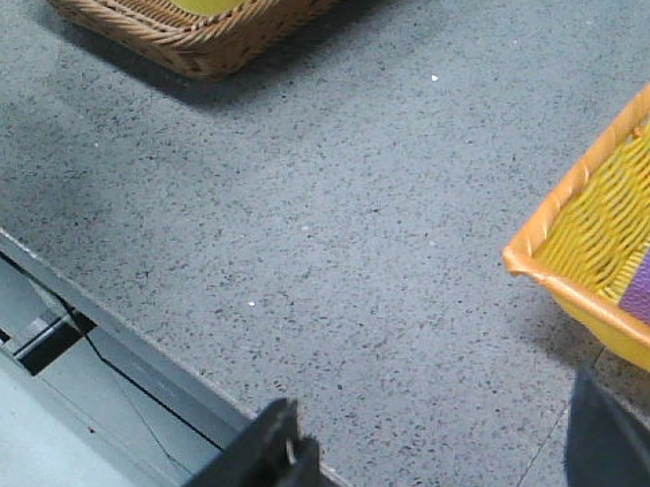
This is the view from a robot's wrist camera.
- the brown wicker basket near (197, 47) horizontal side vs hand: left
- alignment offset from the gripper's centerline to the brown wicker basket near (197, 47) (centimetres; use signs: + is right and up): [-16, 5]
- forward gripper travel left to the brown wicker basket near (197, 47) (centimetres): 36
